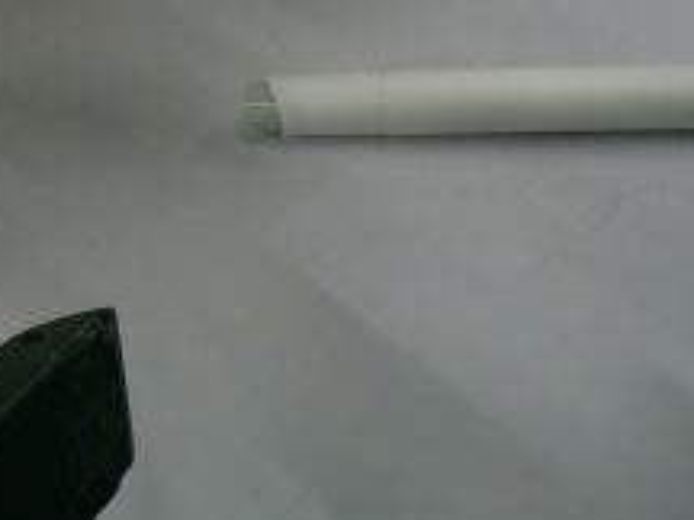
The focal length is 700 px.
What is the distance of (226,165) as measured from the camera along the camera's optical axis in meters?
0.154

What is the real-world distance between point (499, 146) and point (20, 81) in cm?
11.7

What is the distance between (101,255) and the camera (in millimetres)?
148

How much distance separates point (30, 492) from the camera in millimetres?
70

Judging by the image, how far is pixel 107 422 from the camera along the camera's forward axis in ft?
0.280

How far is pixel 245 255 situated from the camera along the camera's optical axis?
0.467ft

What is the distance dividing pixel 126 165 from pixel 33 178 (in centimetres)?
2.2

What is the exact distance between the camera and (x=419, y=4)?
0.546 feet

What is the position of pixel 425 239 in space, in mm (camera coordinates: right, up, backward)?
(16, 4, -137)

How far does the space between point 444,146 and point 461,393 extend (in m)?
0.054

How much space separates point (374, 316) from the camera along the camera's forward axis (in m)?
0.131

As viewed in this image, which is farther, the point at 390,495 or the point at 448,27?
the point at 448,27

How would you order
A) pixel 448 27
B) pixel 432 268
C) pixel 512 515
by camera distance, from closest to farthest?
pixel 512 515, pixel 432 268, pixel 448 27

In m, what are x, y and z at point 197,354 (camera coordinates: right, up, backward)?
(-0.028, -0.018, -0.134)

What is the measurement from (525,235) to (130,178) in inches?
3.38

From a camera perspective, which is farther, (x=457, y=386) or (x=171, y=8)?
(x=171, y=8)

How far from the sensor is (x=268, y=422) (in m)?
0.125

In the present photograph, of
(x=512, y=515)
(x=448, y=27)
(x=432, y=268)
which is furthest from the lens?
(x=448, y=27)

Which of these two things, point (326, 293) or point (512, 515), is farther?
point (326, 293)

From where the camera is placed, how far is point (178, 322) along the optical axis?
0.138 meters

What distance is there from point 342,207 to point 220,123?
0.122ft

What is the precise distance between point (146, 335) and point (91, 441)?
0.057 metres

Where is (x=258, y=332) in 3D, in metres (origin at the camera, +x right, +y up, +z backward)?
(-0.016, -0.014, -0.134)
